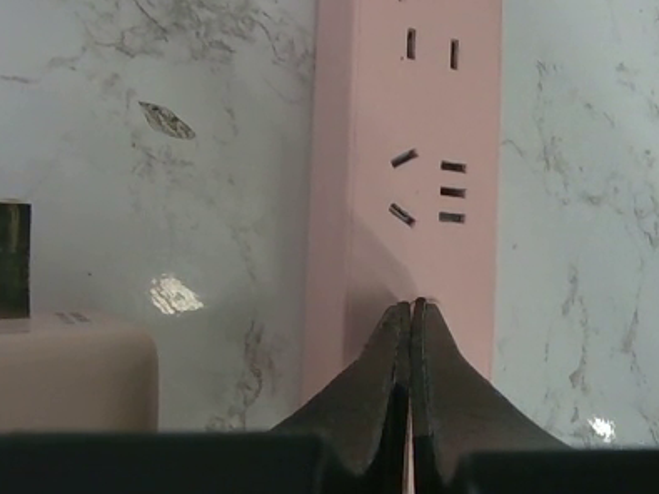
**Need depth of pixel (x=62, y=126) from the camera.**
15.2 centimetres

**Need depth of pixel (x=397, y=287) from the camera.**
15.2 centimetres

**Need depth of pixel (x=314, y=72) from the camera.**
17.6 centimetres

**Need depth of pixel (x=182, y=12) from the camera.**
16.3 centimetres

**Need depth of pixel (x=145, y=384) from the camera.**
10.5 centimetres

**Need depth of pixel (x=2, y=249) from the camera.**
12.0 centimetres

